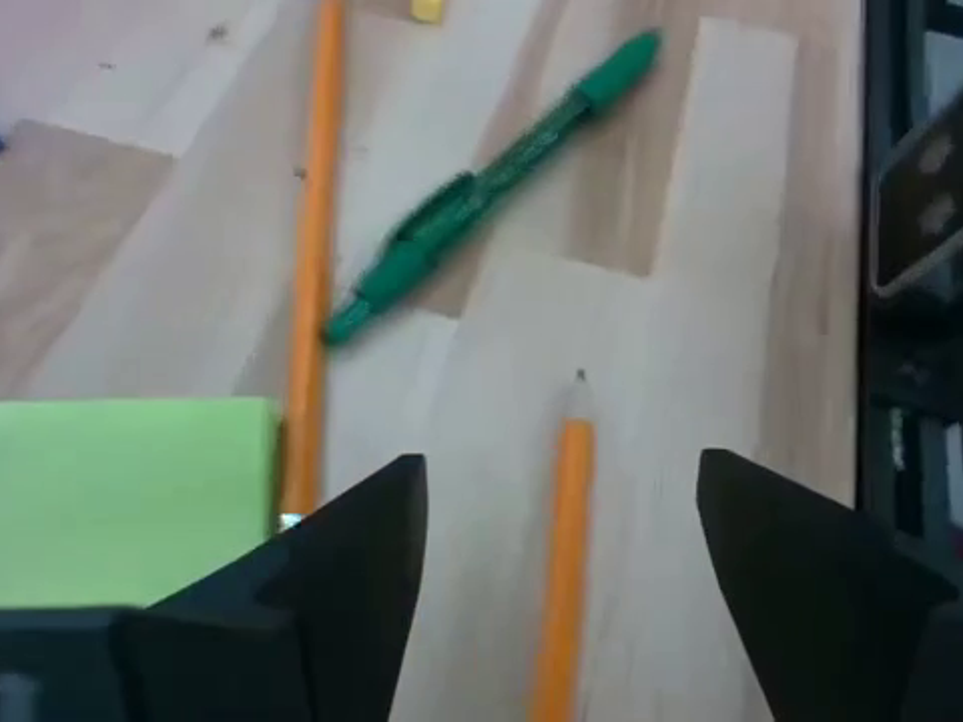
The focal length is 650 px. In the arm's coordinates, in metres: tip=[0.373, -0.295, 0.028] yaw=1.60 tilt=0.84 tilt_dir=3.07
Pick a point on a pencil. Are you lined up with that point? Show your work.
Pencil: at (566, 562)
Where the gripper would land if lowered vertically: (530, 528)
Gap right in the image ~ 0.007 m
Gap up in the image ~ -0.007 m
Image right, in the arm's axes = (cos(yaw), sin(yaw)) = (cos(1.60), sin(1.60)) = (-0.029, 1.000)
Image up, in the arm's axes = (-sin(yaw), cos(yaw)) = (-1.000, -0.029)
Move = gap right * image right + gap up * image up = 0.007 * (-0.029, 1.000) + (-0.007) * (-1.000, -0.029) = (0.007, 0.007) m
Target = tip + move = (0.373, -0.295) + (0.007, 0.007) = (0.380, -0.288) m
Distance to move = sqrt(0.007**2 + 0.007**2) = 0.010 m
Lined up (within 0.02 m)? 0.010 < 0.02, so yes
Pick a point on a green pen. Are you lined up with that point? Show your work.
Green pen: at (434, 231)
Where the gripper would land if lowered vertically: (530, 528)
Gap right in the image ~ -0.024 m
Gap up in the image ~ 0.070 m
Image right, in the arm's axes = (cos(yaw), sin(yaw)) = (cos(1.60), sin(1.60)) = (-0.029, 1.000)
Image up, in the arm's axes = (-sin(yaw), cos(yaw)) = (-1.000, -0.029)
Move = gap right * image right + gap up * image up = -0.024 * (-0.029, 1.000) + 0.070 * (-1.000, -0.029) = (-0.069, -0.026) m
Target = tip + move = (0.373, -0.295) + (-0.069, -0.026) = (0.304, -0.321) m
Distance to move = sqrt((-0.069)**2 + (-0.026)**2) = 0.074 m
Lined up (within 0.02 m)? 0.074 >= 0.02, so no
